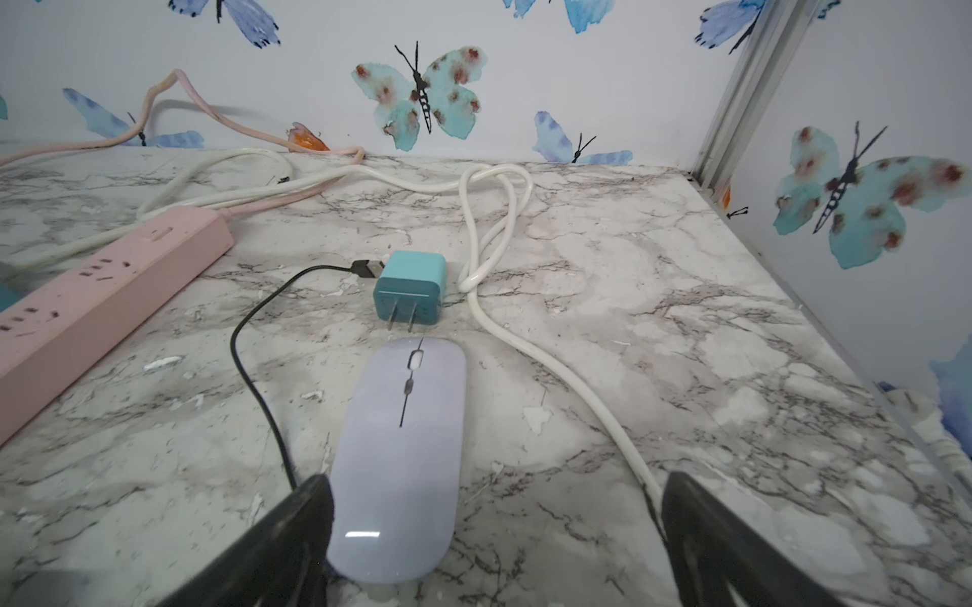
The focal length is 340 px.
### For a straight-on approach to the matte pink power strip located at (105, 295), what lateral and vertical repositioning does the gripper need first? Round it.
Left by 9 inches and up by 0 inches

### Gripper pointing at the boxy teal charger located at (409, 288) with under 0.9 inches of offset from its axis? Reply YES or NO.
NO

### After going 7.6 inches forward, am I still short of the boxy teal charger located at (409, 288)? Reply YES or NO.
NO

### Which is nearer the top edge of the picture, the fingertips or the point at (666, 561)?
The fingertips

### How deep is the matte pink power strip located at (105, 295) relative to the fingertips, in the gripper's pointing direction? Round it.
4 inches

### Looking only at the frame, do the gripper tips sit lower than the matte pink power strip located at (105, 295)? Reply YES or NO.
YES

